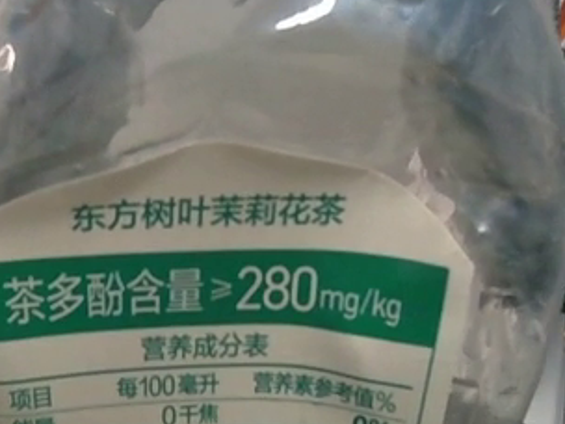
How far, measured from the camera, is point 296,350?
65 mm

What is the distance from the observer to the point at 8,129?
6.0 cm

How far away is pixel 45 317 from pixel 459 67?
4.1cm

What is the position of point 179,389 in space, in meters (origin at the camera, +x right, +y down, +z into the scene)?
(-0.009, 0.016, 0.065)

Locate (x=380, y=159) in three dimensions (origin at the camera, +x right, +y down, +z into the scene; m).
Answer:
(0.008, -0.004, 0.062)

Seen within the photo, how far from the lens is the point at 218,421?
66 mm

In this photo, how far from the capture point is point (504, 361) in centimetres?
7.1

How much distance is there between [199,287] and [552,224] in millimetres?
31

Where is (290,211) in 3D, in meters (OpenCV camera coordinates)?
(0.001, 0.000, 0.061)

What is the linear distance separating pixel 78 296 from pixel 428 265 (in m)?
0.030

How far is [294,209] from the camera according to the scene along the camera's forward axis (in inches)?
2.41

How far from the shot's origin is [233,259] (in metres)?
0.062

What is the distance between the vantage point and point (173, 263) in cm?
6.2

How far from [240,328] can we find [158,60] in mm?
24

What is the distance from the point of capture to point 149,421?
6.5 centimetres

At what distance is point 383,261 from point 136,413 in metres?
0.026

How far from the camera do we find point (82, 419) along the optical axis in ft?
0.214

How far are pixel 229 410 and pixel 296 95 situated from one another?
2.9 centimetres
